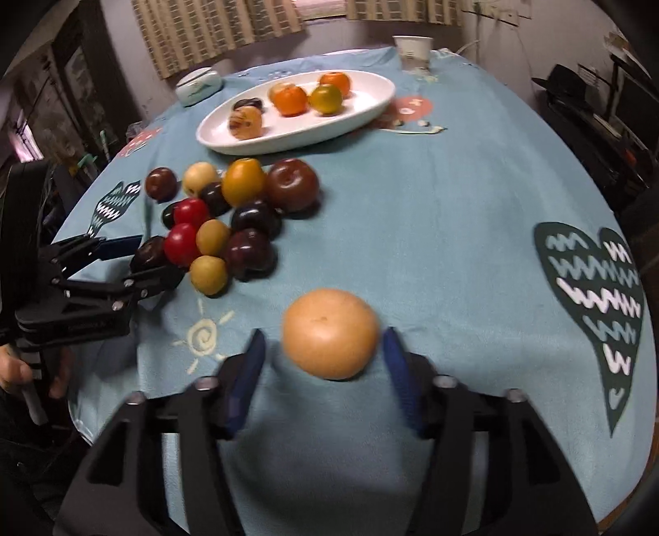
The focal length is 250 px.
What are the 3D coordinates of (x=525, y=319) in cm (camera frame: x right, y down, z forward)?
(11.0, 2.7, 10.6)

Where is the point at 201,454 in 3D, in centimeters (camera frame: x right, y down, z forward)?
(-3.0, 4.5, 4.4)

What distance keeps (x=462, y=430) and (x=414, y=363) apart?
0.036 m

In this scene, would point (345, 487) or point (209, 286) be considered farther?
point (209, 286)

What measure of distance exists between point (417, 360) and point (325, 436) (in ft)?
0.184

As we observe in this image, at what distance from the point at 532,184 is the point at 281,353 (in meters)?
0.235

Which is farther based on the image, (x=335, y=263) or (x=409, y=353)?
(x=335, y=263)

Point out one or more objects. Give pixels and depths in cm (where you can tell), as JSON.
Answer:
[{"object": "plate", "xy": [358, 111]}, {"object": "pale orange round fruit", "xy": [330, 334], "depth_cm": 10.2}]

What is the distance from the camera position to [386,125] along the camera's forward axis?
23.9cm

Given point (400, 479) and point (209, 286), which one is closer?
point (400, 479)

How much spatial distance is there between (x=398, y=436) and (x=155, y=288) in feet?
0.557

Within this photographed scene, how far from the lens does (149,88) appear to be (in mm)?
1009

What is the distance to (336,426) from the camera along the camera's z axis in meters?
0.101

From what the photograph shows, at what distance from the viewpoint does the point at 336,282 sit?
14.5 centimetres

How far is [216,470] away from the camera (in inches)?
1.60

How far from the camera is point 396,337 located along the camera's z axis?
0.344 ft

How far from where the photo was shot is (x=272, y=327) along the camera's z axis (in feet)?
0.449

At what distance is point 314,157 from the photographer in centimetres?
21.9
